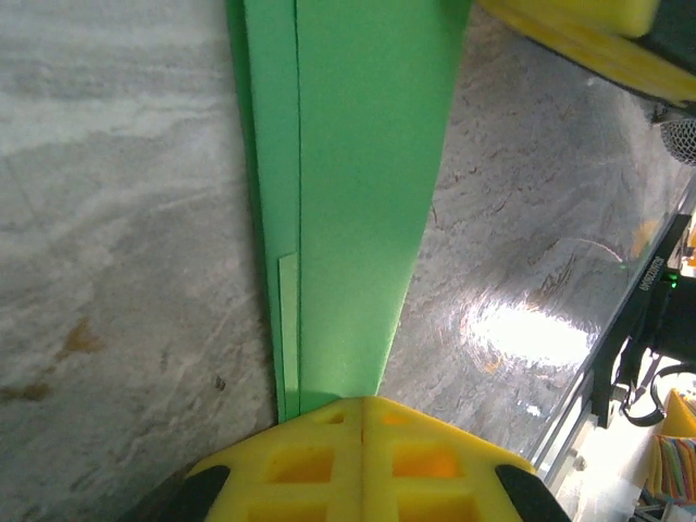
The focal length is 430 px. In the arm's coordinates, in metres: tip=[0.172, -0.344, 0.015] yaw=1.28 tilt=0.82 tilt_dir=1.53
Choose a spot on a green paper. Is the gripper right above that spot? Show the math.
Green paper: pixel (377, 60)
Going straight down, the gripper lands at: (349, 416)
Error right in the image ≈ 0.002 m
Error up in the image ≈ 0.073 m
Image right, in the arm's axes = (cos(yaw), sin(yaw)) = (cos(1.28), sin(1.28)) = (0.287, 0.958)
Image up, in the arm's axes = (-sin(yaw), cos(yaw)) = (-0.958, 0.287)
Move = error right * image right + error up * image up = 0.002 * (0.287, 0.958) + 0.073 * (-0.958, 0.287) = (-0.069, 0.023) m
Goal = tip + move = (0.172, -0.344) + (-0.069, 0.023) = (0.103, -0.321) m
Length of the move = sqrt((-0.069)^2 + 0.023^2) = 0.073 m
Lined up (within 0.02 m)? 0.073 >= 0.02, so no
